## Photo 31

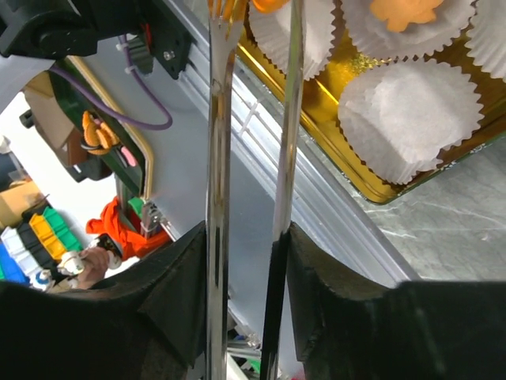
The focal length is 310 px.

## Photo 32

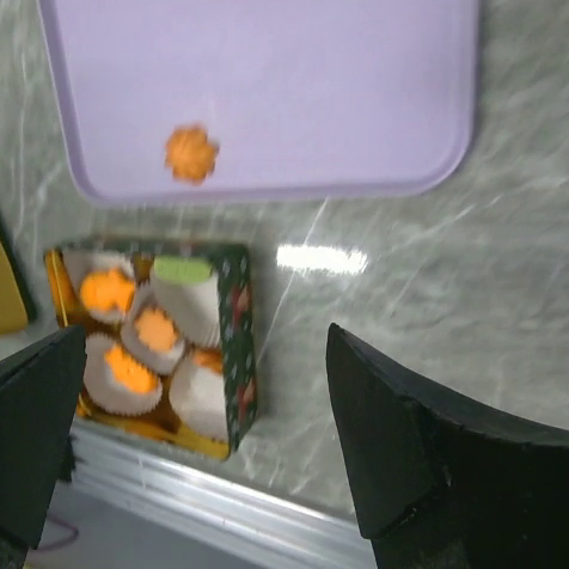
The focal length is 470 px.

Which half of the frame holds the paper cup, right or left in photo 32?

left

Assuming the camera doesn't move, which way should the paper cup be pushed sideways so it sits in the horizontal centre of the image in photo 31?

left

